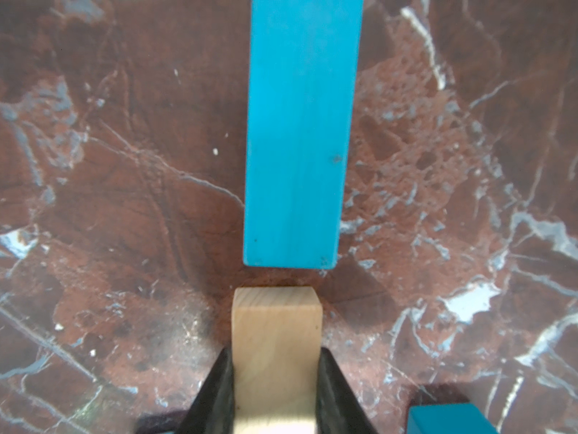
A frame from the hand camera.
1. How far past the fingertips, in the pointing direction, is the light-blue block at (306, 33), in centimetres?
~1.5 centimetres
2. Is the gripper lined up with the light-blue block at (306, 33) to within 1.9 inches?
no
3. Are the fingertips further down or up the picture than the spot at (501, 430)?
up
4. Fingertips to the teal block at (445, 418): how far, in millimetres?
~76 millimetres
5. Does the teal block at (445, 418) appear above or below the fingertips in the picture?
below
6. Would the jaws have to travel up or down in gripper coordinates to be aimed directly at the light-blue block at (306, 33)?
up
